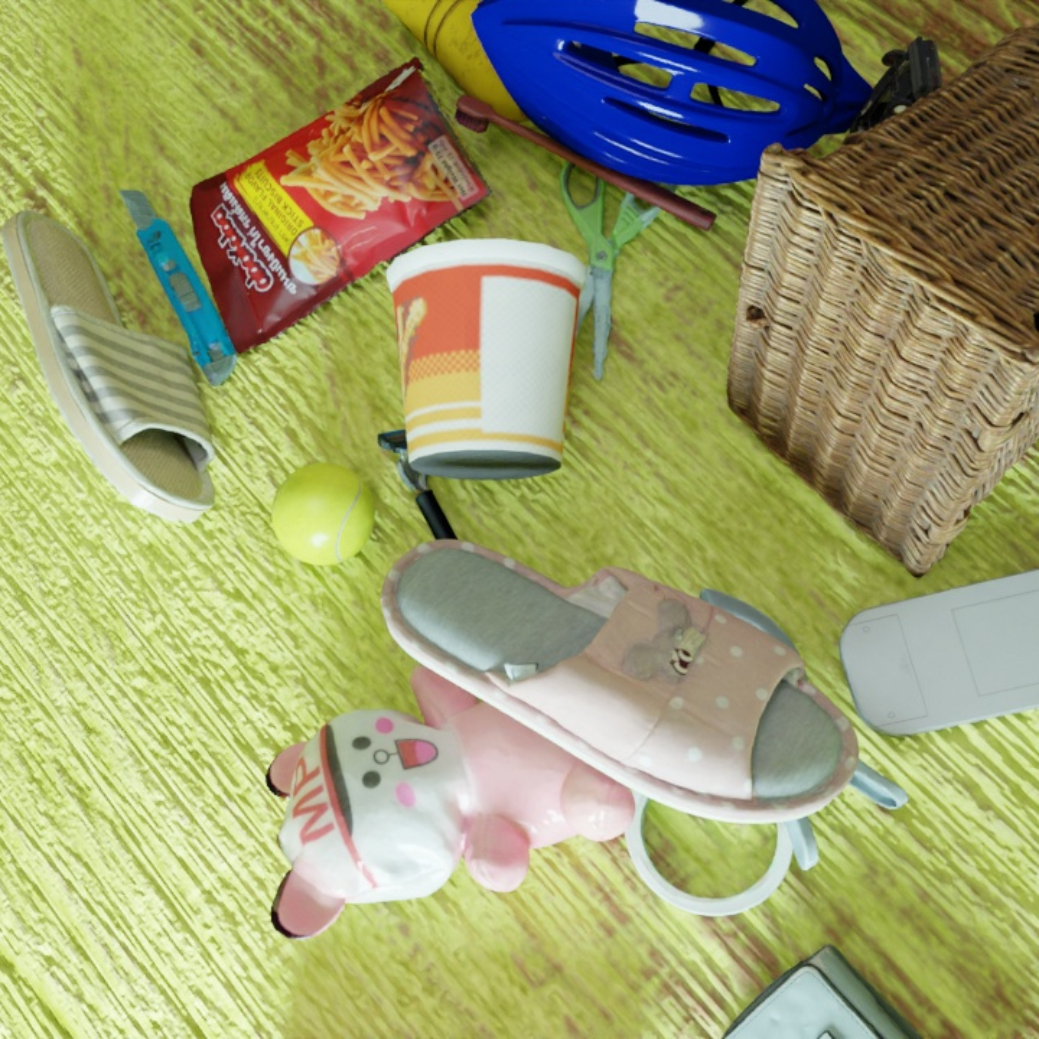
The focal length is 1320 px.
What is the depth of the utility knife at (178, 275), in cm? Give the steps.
Edges: (136, 190), (224, 381)
Actual size parallel to the image plane ~ 15.1 cm
Size in the image = sqrt((224 - 136)**2 + (381 - 190)**2) = 210 px
Depth = focal length * actual size / size in the image = 1320 * 15.1 / 210 = 94.9 cm
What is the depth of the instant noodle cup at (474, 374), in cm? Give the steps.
Edges: (486, 239), (486, 478)
Actual size parallel to the image plane ~ 14.8 cm
Size in the image = 478 - 239 = 239 px
Depth = focal length * actual size / size in the image = 1320 * 14.8 / 239 = 81.7 cm
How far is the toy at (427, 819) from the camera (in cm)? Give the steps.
Edges: (277, 891), (634, 810)
Actual size parallel to the image plane ~ 21.0 cm
Size in the image = sqrt((634 - 277)**2 + (891 - 810)**2) = 366 px
Depth = focal length * actual size / size in the image = 1320 * 21.0 / 366 = 75.7 cm
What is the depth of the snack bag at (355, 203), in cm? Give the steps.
Edges: (206, 276), (455, 132)
Actual size parallel to the image plane ~ 20.1 cm
Size in the image = sqrt((455 - 206)**2 + (276 - 132)**2) = 288 px
Depth = focal length * actual size / size in the image = 1320 * 20.1 / 288 = 92.1 cm
